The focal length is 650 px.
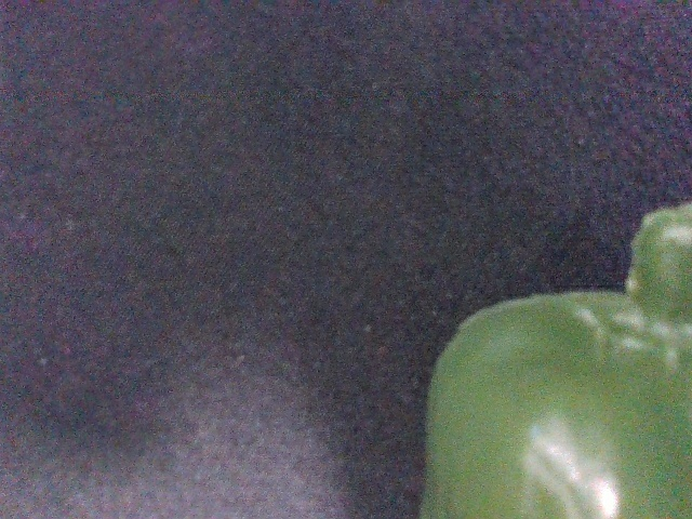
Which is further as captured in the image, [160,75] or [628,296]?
[160,75]

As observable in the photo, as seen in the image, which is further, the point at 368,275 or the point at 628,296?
the point at 368,275

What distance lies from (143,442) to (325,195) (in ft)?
0.13

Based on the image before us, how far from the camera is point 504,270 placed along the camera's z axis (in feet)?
0.28

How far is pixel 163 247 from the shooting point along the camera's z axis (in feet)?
0.28

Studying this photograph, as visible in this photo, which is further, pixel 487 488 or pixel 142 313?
pixel 142 313

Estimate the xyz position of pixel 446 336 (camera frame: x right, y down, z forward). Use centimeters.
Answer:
(1.3, 1.0, 8.6)

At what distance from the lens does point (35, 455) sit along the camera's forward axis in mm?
87

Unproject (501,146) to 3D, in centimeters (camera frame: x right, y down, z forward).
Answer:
(2.0, -1.5, 8.6)

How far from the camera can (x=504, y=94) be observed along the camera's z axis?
86 millimetres

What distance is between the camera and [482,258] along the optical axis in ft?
0.28

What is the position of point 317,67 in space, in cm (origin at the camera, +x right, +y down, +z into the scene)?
(-0.4, -2.5, 8.7)

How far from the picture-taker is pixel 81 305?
87mm

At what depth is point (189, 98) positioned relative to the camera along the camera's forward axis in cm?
8.7

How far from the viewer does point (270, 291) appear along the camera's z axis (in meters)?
0.09

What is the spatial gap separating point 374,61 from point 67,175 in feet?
0.14

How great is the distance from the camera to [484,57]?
86 millimetres

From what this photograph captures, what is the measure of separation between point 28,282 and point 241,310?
28 mm

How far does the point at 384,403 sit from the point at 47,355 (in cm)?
4.5
